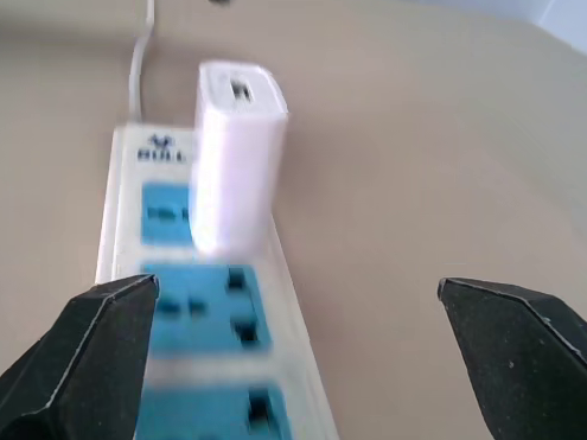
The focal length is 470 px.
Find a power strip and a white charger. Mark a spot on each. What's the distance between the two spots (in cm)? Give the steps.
Power strip: pixel (211, 363), depth ≈ 13.2 cm
White charger: pixel (242, 115), depth ≈ 13.5 cm
Gap in the image plane ≈ 7.1 cm
Depth gap = 13.5 - 13.2 = 0.3 cm
Total distance = √(gap in the image plane² + depth gap²) = √(7.1² + 0.3²) = 7.1 cm
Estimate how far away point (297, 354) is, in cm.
14.4
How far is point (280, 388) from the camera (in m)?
0.132
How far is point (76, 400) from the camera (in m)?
0.062
